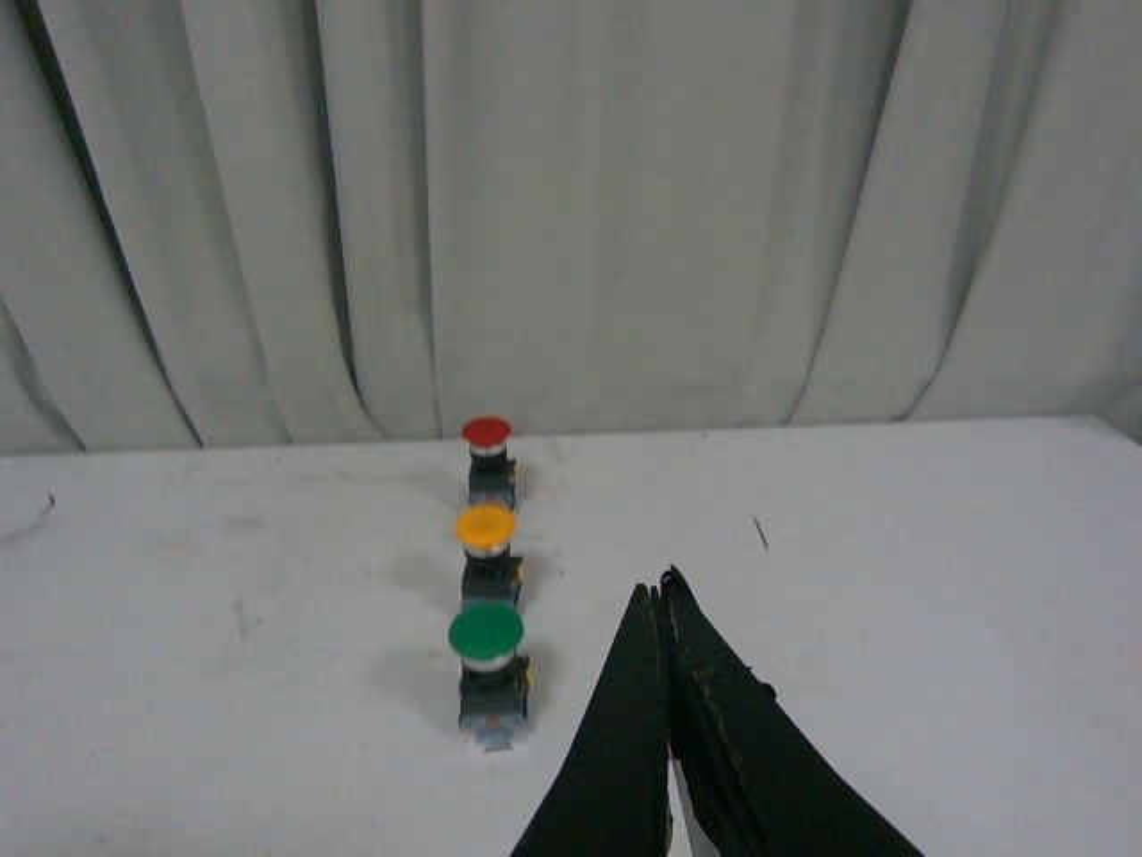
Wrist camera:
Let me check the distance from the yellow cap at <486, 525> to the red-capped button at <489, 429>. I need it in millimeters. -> Close to 123 mm.
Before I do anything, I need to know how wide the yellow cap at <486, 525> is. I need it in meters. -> 0.036 m, roughly.
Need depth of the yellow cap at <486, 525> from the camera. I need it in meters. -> The yellow cap at <486, 525> sits about 0.435 m away.
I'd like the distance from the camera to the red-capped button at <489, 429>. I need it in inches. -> It's 21.3 in away.
